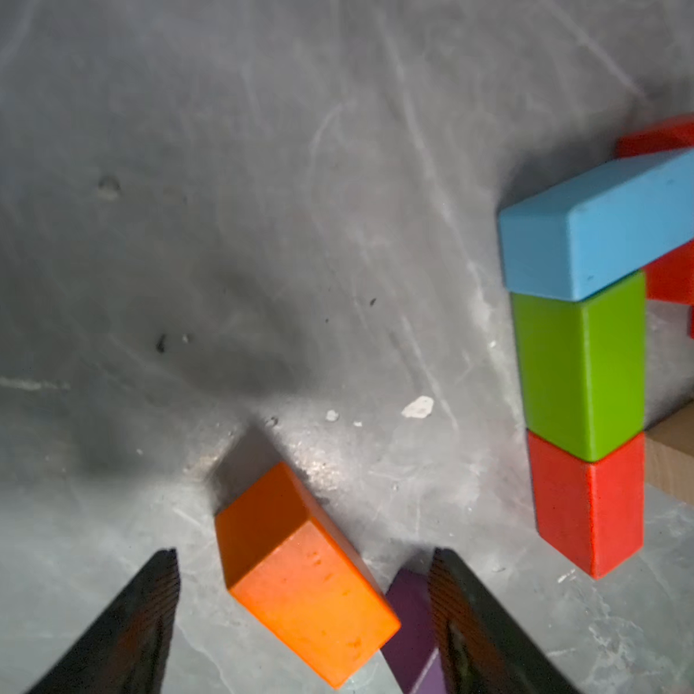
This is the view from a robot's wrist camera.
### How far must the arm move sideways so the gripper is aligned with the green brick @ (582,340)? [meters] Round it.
Close to 0.09 metres to the right.

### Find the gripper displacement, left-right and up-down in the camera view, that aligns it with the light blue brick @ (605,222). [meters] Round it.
Shift 0.09 metres to the right and 0.07 metres up.

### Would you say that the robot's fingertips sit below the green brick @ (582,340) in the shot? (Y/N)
Y.

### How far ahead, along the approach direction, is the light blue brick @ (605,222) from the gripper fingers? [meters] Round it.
The light blue brick @ (605,222) is 0.06 metres ahead.

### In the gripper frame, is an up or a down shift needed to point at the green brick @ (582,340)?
For pointing at the green brick @ (582,340), the required vertical shift in the gripper's frame is up.

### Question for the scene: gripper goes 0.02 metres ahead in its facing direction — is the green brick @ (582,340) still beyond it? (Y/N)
Y.

